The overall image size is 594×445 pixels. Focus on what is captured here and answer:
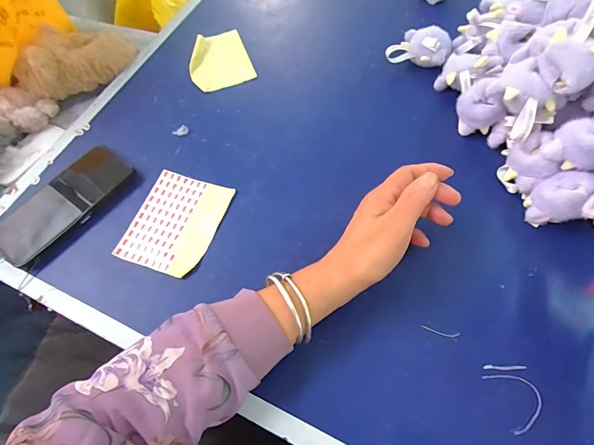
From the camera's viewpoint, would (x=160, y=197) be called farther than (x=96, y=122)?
No

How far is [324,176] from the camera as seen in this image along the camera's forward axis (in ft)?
1.415

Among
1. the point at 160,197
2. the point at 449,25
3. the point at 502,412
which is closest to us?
the point at 502,412

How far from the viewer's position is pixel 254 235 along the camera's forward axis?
389 millimetres

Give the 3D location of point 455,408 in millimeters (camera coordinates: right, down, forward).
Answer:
(137, 161, 300)

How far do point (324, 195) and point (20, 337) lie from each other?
1.456 ft

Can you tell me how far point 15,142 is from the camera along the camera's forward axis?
0.503 metres

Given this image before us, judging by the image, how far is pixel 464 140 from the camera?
0.431 metres

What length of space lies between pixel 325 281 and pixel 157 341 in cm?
14.7

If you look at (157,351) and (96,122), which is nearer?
(157,351)

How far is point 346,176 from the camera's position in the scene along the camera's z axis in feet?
1.412

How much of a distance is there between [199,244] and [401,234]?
0.223 metres

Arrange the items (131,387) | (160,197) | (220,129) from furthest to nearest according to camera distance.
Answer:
(220,129), (160,197), (131,387)

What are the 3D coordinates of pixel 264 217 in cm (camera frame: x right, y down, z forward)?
(-3.7, -0.6, 40.0)

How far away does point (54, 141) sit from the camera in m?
0.479

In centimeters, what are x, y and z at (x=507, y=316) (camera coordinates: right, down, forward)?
(19.9, 8.9, 32.8)

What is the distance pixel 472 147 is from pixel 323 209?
201 mm

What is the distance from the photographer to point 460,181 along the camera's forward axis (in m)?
0.406

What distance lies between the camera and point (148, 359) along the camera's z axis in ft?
0.899

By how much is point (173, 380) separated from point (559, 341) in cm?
33.9

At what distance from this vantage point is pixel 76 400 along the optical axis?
0.261 metres

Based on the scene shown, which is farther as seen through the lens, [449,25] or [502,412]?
[449,25]

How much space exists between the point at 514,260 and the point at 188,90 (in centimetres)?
47.0
